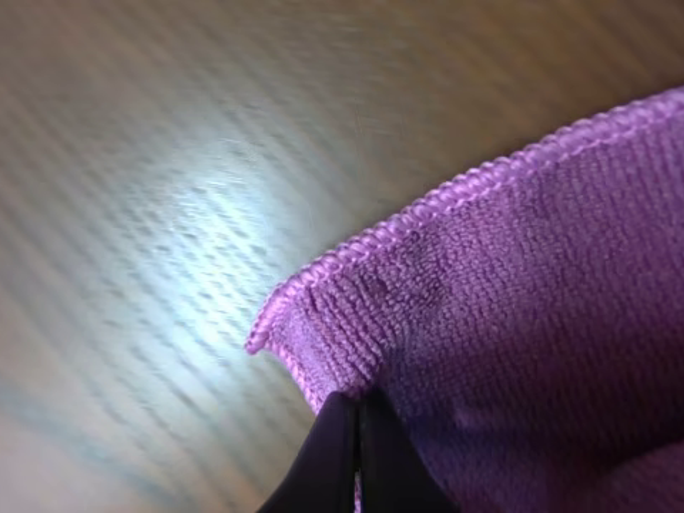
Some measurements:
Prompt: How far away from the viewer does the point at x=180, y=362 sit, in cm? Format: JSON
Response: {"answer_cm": 11.8}

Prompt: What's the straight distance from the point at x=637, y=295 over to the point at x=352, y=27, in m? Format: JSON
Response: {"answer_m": 0.076}

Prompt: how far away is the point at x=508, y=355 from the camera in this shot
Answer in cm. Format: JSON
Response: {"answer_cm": 9.5}

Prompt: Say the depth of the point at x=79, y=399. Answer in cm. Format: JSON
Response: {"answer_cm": 12.8}

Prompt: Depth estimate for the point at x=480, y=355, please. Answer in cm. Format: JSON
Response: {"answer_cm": 9.6}

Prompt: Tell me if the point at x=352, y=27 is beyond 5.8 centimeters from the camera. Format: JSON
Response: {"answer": true}

